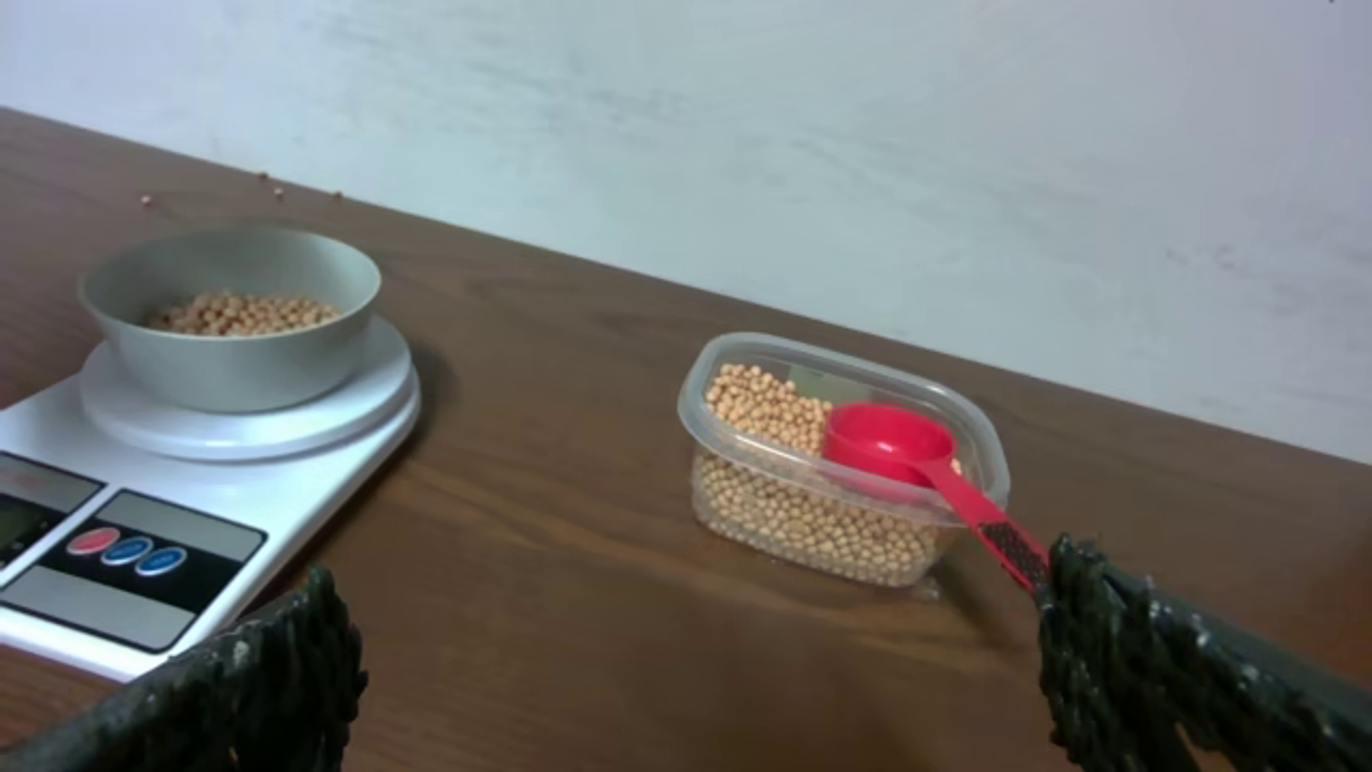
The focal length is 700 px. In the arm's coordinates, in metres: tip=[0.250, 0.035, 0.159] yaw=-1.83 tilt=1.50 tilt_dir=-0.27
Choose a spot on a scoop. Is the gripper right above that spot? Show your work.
Scoop: at (884, 440)
Going straight down, the gripper lands: below the image
Gap right in the image ~ 0.125 m
Gap up in the image ~ 0.232 m
Image right, in the arm's axes = (cos(yaw), sin(yaw)) = (cos(-1.83), sin(-1.83)) = (-0.256, -0.967)
Image up, in the arm's axes = (-sin(yaw), cos(yaw)) = (0.967, -0.256)
Move = gap right * image right + gap up * image up = 0.125 * (-0.256, -0.967) + 0.232 * (0.967, -0.256) = (0.192, -0.180) m
Target = tip + move = (0.250, 0.035) + (0.192, -0.180) = (0.442, -0.145) m
Distance to move = sqrt(0.192**2 + (-0.180)**2) = 0.263 m
Lined up (within 0.02 m)? 0.263 >= 0.02, so no
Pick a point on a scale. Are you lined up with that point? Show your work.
Scale: at (168, 500)
Going straight down, the gripper lands: below the image
Gap right in the image ~ -0.184 m
Gap up in the image ~ 0.154 m
Image right, in the arm's axes = (cos(yaw), sin(yaw)) = (cos(-1.83), sin(-1.83)) = (-0.256, -0.967)
Image up, in the arm's axes = (-sin(yaw), cos(yaw)) = (0.967, -0.256)
Move = gap right * image right + gap up * image up = -0.184 * (-0.256, -0.967) + 0.154 * (0.967, -0.256) = (0.196, 0.139) m
Target = tip + move = (0.250, 0.035) + (0.196, 0.139) = (0.446, 0.174) m
Distance to move = sqrt(0.196**2 + 0.139**2) = 0.240 m
Lined up (within 0.02 m)? 0.240 >= 0.02, so no
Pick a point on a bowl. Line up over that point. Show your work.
Bowl: at (264, 372)
Going straight down, the gripper lands: below the image
Gap right in the image ~ -0.160 m
Gap up in the image ~ 0.189 m
Image right, in the arm's axes = (cos(yaw), sin(yaw)) = (cos(-1.83), sin(-1.83)) = (-0.256, -0.967)
Image up, in the arm's axes = (-sin(yaw), cos(yaw)) = (0.967, -0.256)
Move = gap right * image right + gap up * image up = -0.160 * (-0.256, -0.967) + 0.189 * (0.967, -0.256) = (0.224, 0.106) m
Target = tip + move = (0.250, 0.035) + (0.224, 0.106) = (0.474, 0.141) m
Distance to move = sqrt(0.224**2 + 0.106**2) = 0.248 m
Lined up already (within 0.02 m)? 0.248 >= 0.02, so no
